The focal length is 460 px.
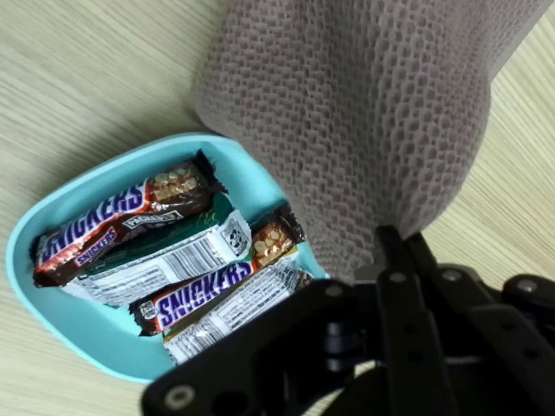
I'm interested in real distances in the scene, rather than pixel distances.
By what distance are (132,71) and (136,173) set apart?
0.207 ft

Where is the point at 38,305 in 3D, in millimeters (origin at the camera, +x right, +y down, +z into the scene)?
(-151, 62, 308)

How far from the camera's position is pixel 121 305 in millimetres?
319

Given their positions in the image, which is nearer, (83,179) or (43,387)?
(83,179)

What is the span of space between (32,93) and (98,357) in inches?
7.29

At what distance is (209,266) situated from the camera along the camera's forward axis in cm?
29.8

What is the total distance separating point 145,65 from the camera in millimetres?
270

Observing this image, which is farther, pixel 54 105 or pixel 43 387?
pixel 43 387

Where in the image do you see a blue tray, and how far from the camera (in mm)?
(72,316), 332 mm

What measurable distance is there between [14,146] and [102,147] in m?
0.047

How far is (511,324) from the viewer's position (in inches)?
3.67

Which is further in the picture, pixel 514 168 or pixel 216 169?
pixel 514 168

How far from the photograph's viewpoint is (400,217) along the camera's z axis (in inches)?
6.23

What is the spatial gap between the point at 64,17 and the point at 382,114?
185 mm

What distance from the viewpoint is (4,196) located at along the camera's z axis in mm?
295

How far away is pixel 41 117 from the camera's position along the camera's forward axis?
275mm

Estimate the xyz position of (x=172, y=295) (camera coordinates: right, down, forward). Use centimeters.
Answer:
(-7.1, 6.0, 32.0)

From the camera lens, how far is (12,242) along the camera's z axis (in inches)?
10.96
